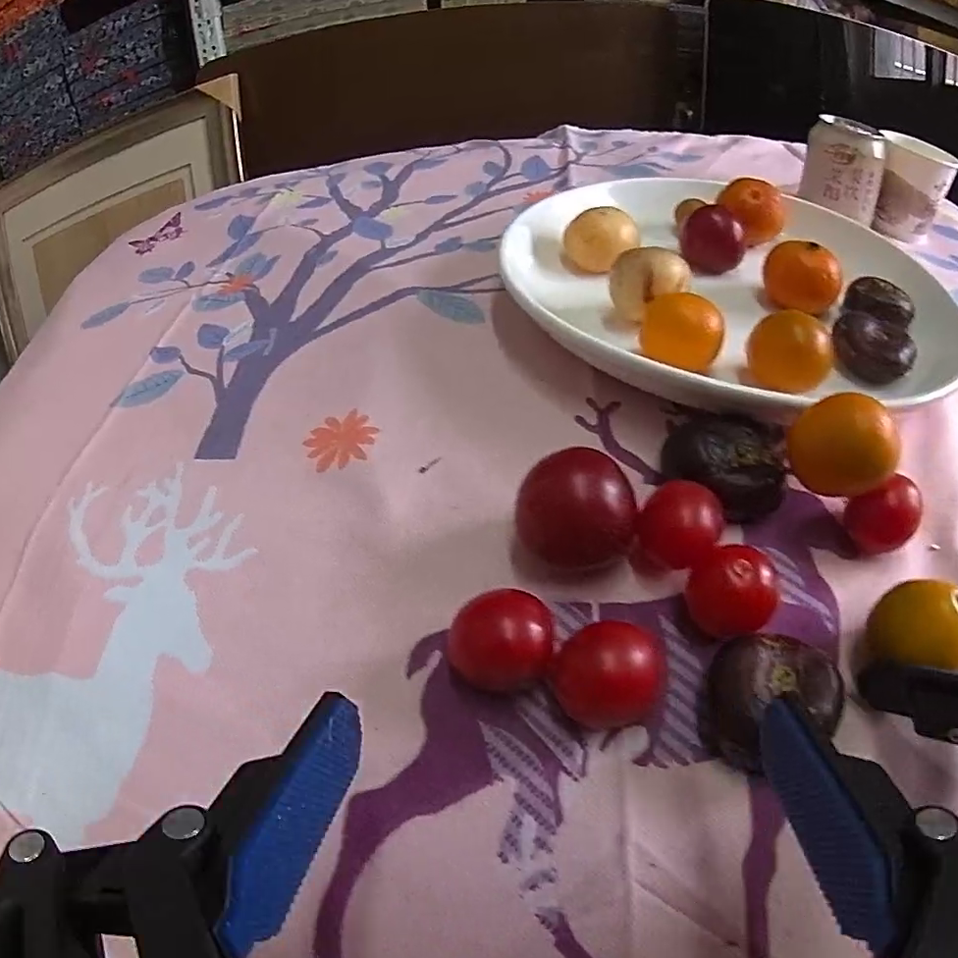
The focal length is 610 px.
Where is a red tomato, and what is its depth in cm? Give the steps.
Pixel: (609, 670)
Edges: (551, 675), (665, 675)
Size in the image = 665 - 551 = 114 px
Real size ≈ 3.1 cm
Depth = focal length × real size / size in the image = 610 × 3.1 / 114 = 16.6 cm
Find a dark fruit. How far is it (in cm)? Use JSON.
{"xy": [756, 670], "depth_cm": 16.0}
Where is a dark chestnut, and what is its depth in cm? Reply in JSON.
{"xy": [876, 351], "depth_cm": 24.3}
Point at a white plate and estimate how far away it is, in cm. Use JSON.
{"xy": [587, 307], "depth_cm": 28.9}
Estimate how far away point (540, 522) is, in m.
0.180
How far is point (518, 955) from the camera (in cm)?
12.8
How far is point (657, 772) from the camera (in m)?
0.160
